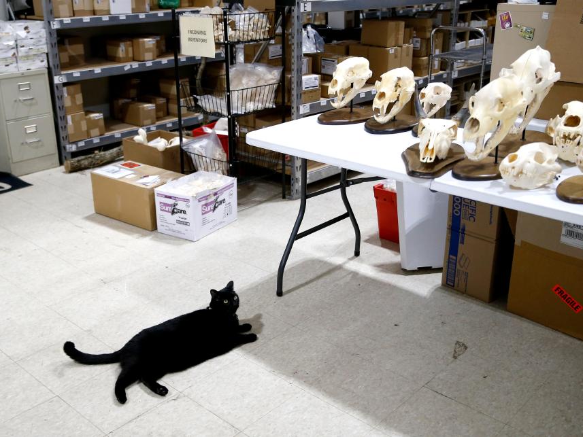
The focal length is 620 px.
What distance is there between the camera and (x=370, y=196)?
437 cm

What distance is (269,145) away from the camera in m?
2.68

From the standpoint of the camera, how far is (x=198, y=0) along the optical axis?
561 cm

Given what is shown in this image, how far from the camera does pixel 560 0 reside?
2.75 metres

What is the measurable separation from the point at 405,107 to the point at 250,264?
234 cm

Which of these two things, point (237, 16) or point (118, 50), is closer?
point (237, 16)

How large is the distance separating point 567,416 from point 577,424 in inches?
1.7

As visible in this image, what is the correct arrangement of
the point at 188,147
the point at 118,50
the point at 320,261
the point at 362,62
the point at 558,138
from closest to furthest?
the point at 558,138 < the point at 362,62 < the point at 320,261 < the point at 188,147 < the point at 118,50

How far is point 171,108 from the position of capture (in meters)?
5.70

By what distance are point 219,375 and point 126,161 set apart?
230cm

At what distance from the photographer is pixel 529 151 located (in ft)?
6.61

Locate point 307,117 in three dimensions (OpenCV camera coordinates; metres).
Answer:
(0.08, -0.50, 3.11)

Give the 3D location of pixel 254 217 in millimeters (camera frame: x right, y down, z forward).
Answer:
(-238, -9, 4036)

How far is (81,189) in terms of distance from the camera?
4.54m

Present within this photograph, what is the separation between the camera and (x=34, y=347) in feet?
8.75

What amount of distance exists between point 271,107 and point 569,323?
92.6 inches

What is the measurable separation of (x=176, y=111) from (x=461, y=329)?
3.78 m

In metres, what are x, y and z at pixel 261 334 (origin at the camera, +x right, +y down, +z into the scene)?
(-0.13, 0.51, 2.75)

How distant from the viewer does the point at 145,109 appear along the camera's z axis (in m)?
5.36

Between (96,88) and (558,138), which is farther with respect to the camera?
(96,88)

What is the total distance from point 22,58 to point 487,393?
3.98 metres

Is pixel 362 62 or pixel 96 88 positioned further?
pixel 96 88

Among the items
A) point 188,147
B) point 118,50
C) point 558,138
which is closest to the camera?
point 558,138
